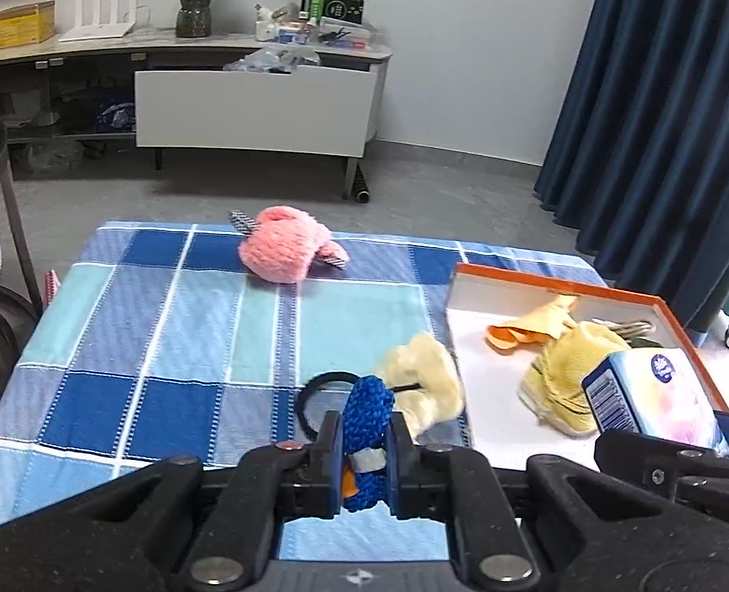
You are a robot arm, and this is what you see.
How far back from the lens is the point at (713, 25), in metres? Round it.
0.85

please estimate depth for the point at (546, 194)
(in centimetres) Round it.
164

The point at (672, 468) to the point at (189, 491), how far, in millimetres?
131

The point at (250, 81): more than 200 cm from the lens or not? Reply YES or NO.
NO

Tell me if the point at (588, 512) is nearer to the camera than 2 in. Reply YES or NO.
NO

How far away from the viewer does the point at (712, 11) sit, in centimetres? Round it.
83

